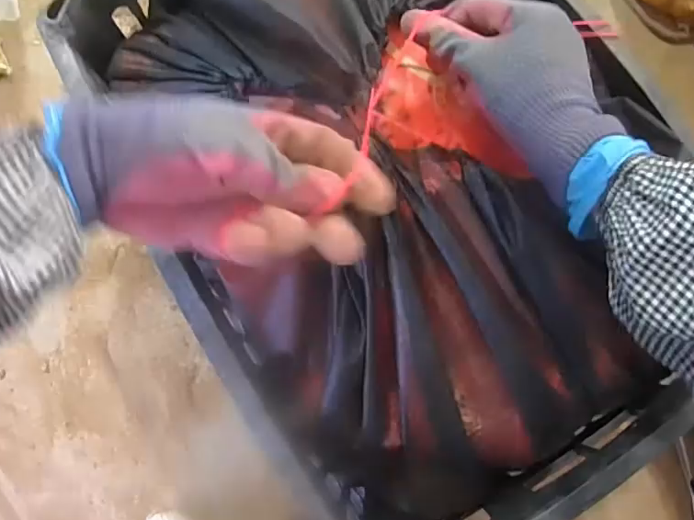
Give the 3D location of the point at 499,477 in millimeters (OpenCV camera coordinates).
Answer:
(96, 132, 323)

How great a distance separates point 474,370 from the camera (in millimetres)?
314

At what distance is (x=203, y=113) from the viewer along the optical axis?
0.238 meters

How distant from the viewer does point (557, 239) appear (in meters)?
0.308

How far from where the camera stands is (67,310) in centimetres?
60.7

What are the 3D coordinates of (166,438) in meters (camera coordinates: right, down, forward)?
(-0.197, 0.193, 0.576)

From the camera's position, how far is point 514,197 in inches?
12.15

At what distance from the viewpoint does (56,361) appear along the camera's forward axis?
0.598 m

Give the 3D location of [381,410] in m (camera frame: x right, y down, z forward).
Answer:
(0.020, 0.083, 0.308)

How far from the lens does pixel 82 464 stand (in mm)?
572

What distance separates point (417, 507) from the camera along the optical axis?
33.4 cm

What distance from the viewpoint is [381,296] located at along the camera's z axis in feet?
0.999
